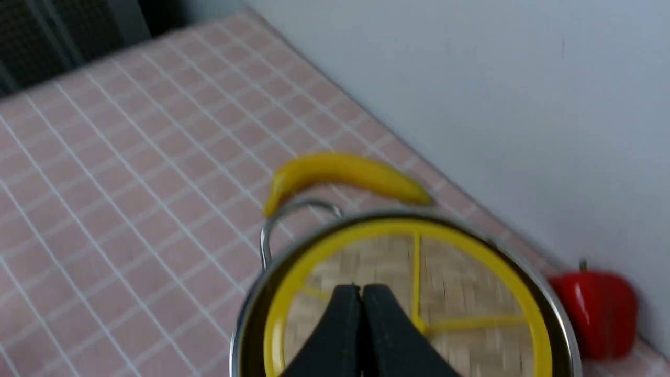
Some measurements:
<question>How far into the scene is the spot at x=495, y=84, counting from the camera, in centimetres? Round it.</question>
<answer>41 cm</answer>
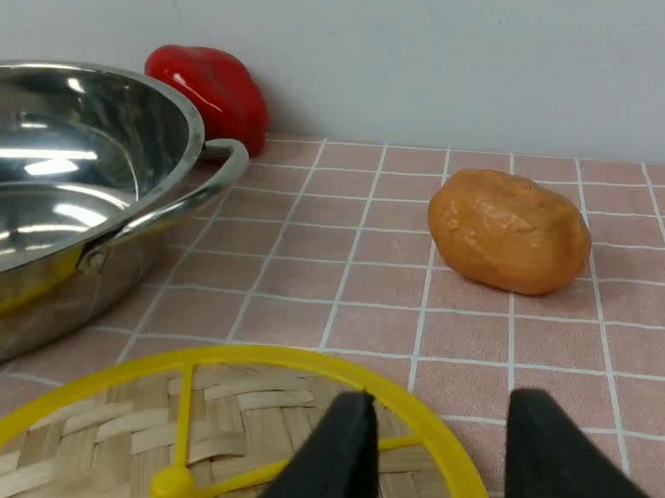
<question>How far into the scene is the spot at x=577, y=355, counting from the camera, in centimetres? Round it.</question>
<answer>36 cm</answer>
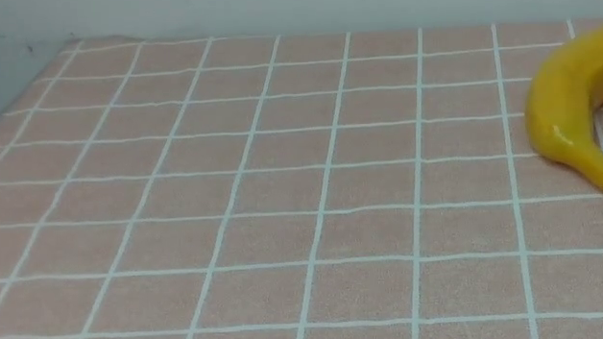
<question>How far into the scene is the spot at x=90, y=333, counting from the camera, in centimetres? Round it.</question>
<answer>33 cm</answer>
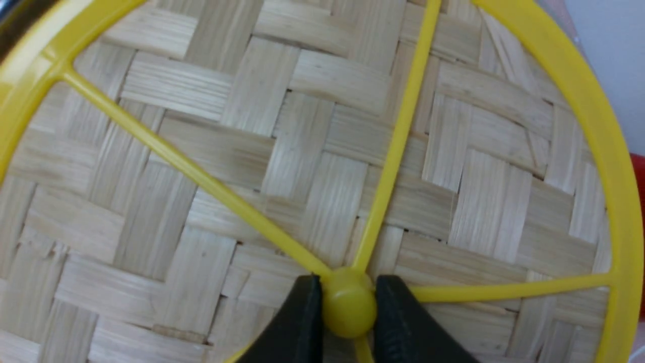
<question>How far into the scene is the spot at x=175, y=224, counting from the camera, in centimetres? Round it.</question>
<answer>12 cm</answer>
